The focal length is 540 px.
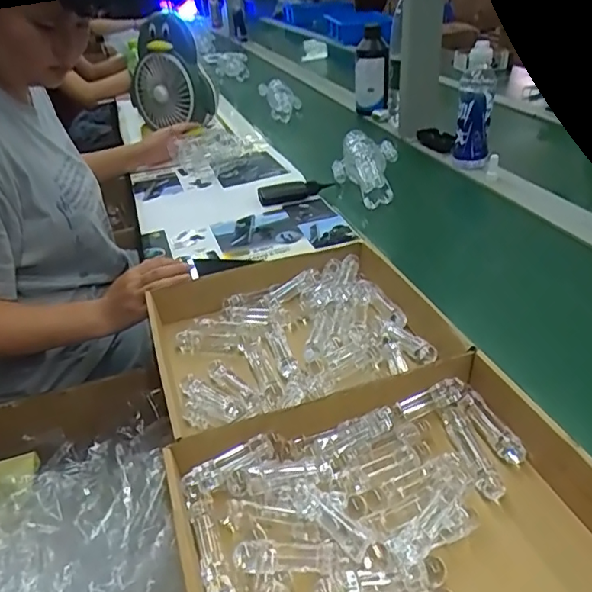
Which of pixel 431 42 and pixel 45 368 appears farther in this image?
pixel 431 42

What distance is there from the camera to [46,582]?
589 mm

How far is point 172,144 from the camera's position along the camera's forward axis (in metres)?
1.266

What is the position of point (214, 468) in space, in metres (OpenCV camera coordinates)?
(-0.069, 0.148, 0.460)

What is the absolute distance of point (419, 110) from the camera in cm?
130.0

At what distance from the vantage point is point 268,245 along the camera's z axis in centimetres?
89.0

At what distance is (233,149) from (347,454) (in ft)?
3.227

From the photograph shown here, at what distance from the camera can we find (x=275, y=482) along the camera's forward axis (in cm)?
44.9

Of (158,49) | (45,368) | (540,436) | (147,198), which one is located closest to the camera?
(540,436)

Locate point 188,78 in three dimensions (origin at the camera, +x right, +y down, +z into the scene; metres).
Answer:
(-0.285, -0.575, 1.421)

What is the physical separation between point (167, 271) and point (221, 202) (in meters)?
0.422

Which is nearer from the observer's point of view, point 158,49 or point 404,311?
point 404,311

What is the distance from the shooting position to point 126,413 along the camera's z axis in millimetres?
815

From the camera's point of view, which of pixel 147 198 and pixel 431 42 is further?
pixel 431 42

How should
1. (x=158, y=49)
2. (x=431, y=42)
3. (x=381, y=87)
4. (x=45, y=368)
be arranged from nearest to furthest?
(x=45, y=368) → (x=431, y=42) → (x=158, y=49) → (x=381, y=87)

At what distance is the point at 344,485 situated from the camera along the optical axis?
457 millimetres

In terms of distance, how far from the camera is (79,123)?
2.154m

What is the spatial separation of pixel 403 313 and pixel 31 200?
56.0 cm

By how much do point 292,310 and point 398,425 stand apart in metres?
0.233

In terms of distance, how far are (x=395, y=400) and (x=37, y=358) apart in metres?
0.614

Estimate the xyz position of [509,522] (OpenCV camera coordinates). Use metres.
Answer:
(0.173, 0.184, 0.438)

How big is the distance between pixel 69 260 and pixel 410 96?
0.879 meters

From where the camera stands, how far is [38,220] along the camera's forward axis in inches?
32.46
